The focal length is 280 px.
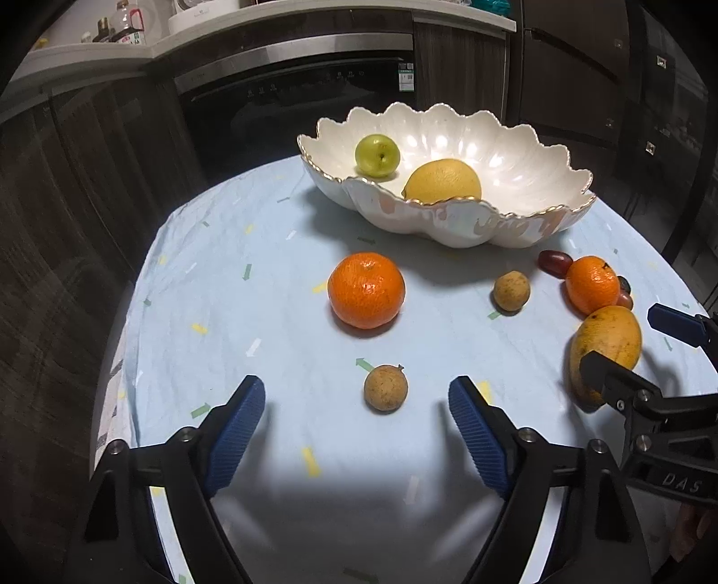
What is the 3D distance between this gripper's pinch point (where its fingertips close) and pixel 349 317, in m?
0.034

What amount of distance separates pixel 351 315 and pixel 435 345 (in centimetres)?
5.2

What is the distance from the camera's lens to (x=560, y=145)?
0.677 ft

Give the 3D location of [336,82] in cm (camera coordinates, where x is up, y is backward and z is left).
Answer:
(54.0, -51.0, 4.6)

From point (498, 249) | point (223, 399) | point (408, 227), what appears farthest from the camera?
point (498, 249)

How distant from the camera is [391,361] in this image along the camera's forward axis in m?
0.151

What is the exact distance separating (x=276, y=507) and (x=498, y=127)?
433 mm

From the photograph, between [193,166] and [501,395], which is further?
[193,166]

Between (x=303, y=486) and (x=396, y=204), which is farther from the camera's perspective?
(x=396, y=204)

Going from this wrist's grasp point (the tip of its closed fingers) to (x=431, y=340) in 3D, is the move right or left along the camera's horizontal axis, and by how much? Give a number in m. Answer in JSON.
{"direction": "right", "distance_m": 0.045}

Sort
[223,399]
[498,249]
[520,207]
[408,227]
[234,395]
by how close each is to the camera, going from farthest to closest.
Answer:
1. [520,207]
2. [498,249]
3. [408,227]
4. [223,399]
5. [234,395]

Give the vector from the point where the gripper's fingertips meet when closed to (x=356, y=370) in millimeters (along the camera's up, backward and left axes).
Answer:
(-1, -18, -1)

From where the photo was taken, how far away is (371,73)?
0.506 m

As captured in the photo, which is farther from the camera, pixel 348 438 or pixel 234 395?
pixel 348 438

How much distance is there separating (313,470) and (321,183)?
0.185 meters

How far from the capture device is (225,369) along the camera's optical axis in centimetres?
15.1

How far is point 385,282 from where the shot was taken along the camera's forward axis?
14.8 centimetres

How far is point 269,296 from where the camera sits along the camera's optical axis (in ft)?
0.614

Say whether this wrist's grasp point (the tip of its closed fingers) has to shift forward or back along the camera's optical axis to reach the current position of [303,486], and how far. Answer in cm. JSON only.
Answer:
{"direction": "back", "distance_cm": 2.2}

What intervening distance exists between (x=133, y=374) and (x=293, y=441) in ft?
0.438

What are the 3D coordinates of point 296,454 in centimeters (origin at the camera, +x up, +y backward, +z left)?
(-7.4, -11.9, 2.9)

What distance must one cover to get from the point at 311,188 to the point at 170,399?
0.252m

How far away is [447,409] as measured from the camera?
13.0 centimetres

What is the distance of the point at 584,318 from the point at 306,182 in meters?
0.314

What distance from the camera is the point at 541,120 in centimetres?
57.5

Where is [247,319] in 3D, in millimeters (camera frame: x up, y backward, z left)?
(-10, -175, 72)

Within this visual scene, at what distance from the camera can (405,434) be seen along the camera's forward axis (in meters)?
0.123
